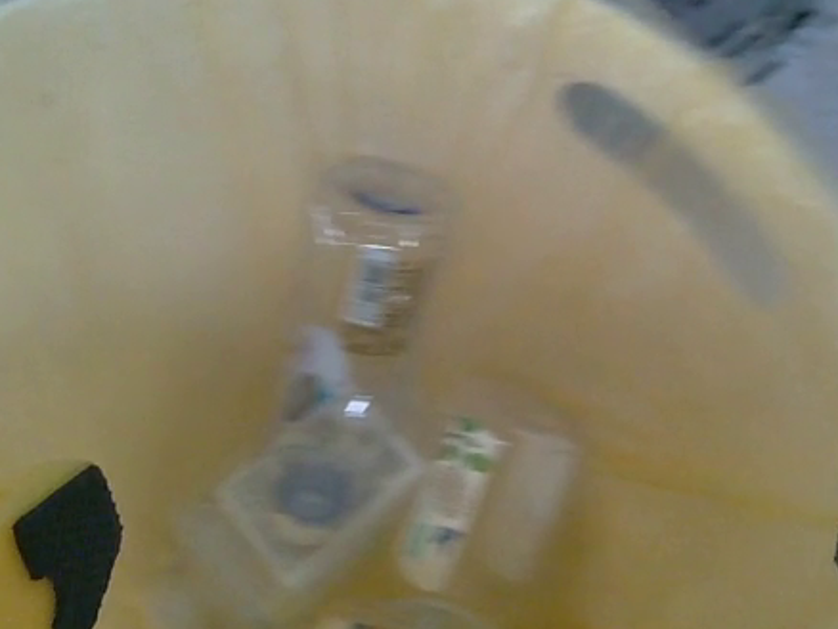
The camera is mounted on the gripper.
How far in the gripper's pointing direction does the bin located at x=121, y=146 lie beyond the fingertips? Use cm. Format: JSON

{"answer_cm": 14.6}

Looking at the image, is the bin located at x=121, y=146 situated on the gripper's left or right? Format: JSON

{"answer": "left"}

